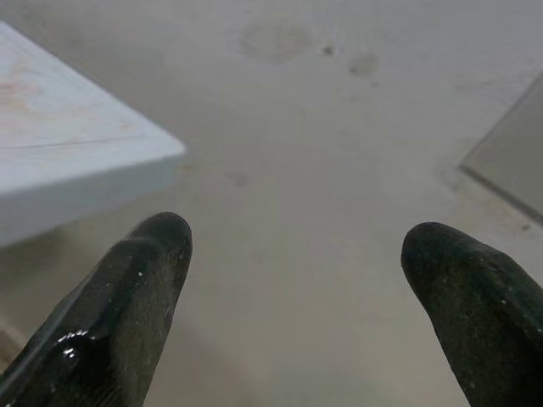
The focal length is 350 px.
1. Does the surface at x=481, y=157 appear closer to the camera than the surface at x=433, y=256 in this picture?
no
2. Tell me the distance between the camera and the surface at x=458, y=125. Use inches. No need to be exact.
14 inches
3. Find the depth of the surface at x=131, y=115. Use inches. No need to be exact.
17 inches
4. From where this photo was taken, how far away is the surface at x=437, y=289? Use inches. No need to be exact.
3 inches
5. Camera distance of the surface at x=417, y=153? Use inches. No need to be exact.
15 inches
